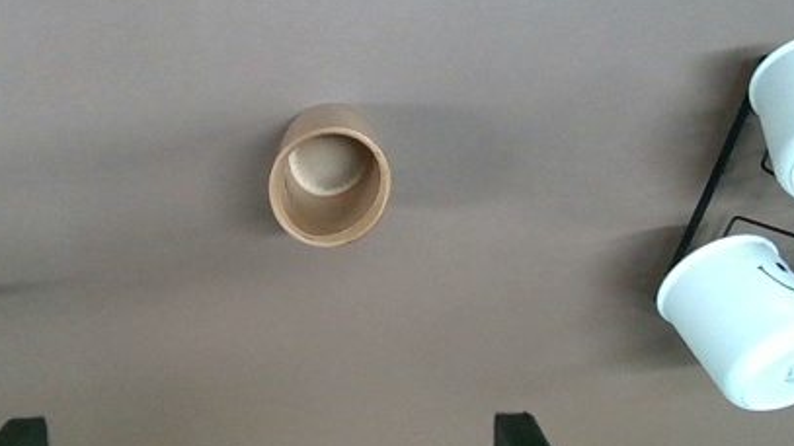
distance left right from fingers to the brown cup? Right by 20 millimeters.
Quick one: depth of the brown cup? 611 millimeters.
